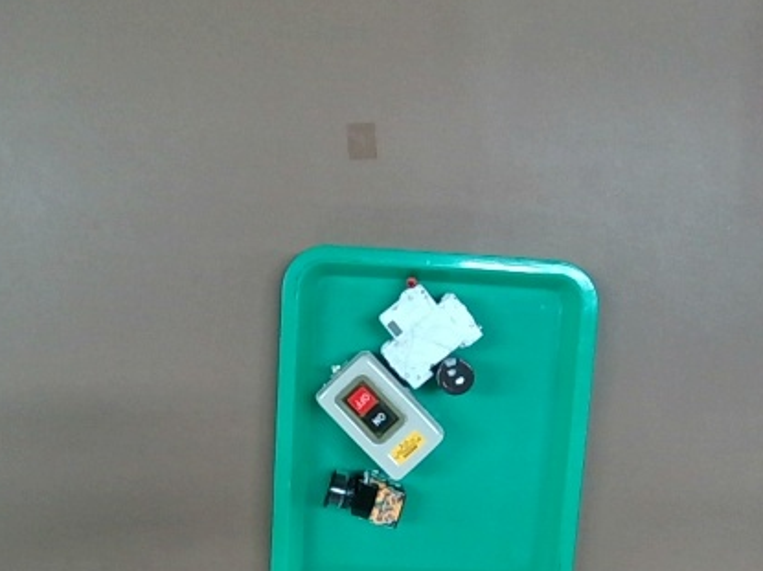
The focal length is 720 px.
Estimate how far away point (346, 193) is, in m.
0.596
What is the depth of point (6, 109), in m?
0.573
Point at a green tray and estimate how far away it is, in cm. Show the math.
Location: (478, 555)
Edge pixels: (277, 435), (586, 449)
Apparent size = sqrt((586 - 277)**2 + (449 - 435)**2) = 309 px
True size ~ 26.3 cm
Distance = focal length * true size / apparent size = 720 * 26.3 / 309 = 61.3 cm
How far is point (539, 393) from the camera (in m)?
0.629
